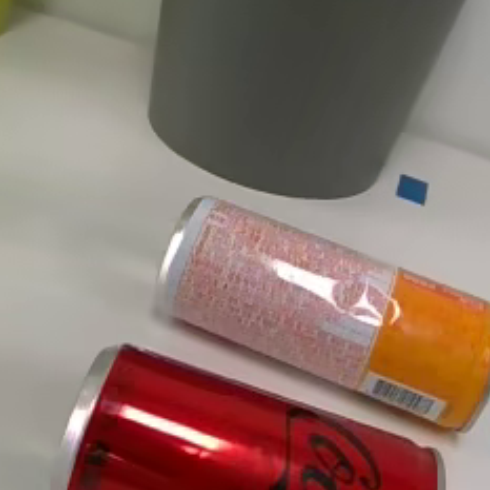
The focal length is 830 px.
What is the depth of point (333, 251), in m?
0.329
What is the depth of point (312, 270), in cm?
32.1
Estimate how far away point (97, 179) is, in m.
0.445
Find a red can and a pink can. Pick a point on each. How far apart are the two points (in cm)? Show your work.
Red can: pixel (253, 484), depth ≈ 22.3 cm
Pink can: pixel (335, 312), depth ≈ 31.4 cm
Offset across the image ≈ 4.8 cm
Depth offset = 31.4 - 22.3 = 9.1 cm
Total distance = sqrt(offset across the image^2 + depth offset^2) = sqrt(4.8^2 + 9.1^2) = 10.3 cm
